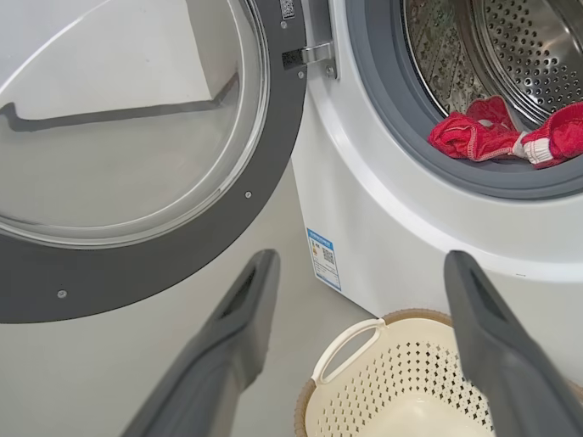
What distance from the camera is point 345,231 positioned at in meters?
0.62

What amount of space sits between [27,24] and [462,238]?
1.497ft

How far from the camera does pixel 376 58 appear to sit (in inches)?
18.31

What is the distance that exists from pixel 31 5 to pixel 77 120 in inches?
3.73

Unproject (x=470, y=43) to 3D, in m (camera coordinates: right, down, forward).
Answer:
(0.320, -0.315, 0.718)

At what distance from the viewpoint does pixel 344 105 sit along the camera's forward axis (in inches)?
20.87

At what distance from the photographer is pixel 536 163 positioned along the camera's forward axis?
0.39 metres

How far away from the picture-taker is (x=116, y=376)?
2.316 ft

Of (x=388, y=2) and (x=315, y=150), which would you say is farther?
(x=315, y=150)

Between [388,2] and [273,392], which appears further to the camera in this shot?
[273,392]

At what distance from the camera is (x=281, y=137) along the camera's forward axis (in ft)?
1.69

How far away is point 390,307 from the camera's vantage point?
2.051 feet

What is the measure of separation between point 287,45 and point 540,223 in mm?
331

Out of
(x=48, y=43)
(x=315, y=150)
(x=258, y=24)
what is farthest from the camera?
(x=315, y=150)

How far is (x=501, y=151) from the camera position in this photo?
42.9cm

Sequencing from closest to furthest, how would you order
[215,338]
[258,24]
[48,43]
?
[215,338] → [48,43] → [258,24]

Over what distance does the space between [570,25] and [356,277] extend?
0.51m

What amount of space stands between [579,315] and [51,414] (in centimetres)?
72.9

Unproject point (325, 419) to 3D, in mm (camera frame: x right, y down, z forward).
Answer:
(38, 233, 473)

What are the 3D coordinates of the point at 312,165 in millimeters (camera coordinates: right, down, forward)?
(31, -78, 616)

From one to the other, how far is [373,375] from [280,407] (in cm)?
16.1

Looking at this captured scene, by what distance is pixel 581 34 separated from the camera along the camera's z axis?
57.7 centimetres

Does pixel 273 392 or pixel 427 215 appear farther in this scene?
pixel 273 392
